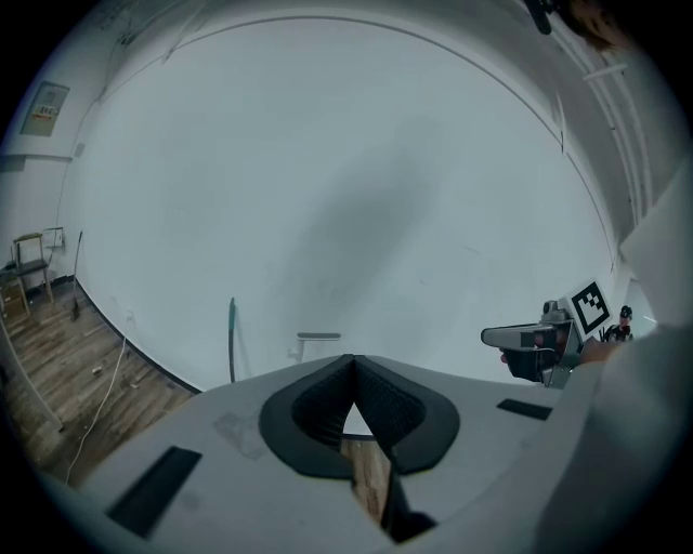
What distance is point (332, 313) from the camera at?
21.3 inches
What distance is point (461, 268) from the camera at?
20.8 inches
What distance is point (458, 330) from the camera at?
23.2 inches
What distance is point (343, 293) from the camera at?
20.7 inches
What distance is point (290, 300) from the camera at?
20.6 inches
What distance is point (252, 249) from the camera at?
18.9 inches
